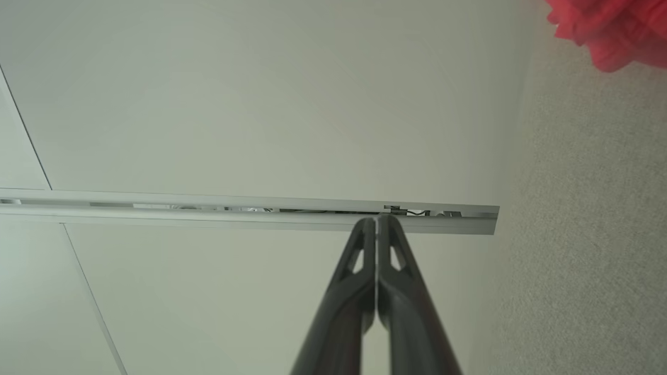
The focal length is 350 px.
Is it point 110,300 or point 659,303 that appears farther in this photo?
point 110,300

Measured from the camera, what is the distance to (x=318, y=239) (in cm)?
78.9

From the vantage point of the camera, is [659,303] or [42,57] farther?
[42,57]

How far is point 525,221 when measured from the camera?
31.9 cm

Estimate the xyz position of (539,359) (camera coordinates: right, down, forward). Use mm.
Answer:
(168, 142, 265)

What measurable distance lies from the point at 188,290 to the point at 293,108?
20.57 inches

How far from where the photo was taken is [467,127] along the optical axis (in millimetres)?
662

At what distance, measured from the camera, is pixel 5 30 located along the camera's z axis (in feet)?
2.28

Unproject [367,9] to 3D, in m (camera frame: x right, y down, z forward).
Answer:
(0.059, -0.311, 0.611)

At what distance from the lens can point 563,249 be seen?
0.794ft

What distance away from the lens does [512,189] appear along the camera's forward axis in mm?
360

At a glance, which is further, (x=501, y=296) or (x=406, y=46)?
(x=406, y=46)

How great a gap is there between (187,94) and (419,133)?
0.45 meters

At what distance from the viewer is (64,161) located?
2.605ft

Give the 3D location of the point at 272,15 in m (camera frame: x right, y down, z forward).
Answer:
(-0.106, -0.304, 0.636)

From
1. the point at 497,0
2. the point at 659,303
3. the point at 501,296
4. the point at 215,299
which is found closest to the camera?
the point at 659,303

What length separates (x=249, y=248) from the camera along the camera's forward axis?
2.687ft

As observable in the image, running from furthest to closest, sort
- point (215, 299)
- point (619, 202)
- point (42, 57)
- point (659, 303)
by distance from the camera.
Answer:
point (215, 299) > point (42, 57) > point (619, 202) > point (659, 303)

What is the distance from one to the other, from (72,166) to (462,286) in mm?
900

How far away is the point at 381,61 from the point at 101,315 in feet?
3.06

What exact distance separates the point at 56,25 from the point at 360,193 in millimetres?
642

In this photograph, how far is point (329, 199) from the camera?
2.490ft

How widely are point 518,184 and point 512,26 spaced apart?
0.39m
